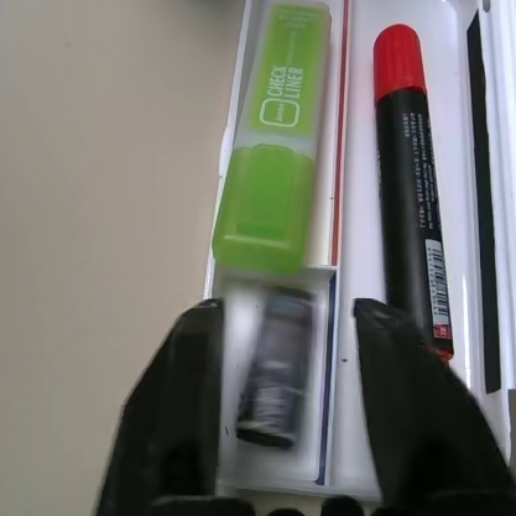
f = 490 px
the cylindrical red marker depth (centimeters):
14.3
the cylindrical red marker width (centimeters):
1.7
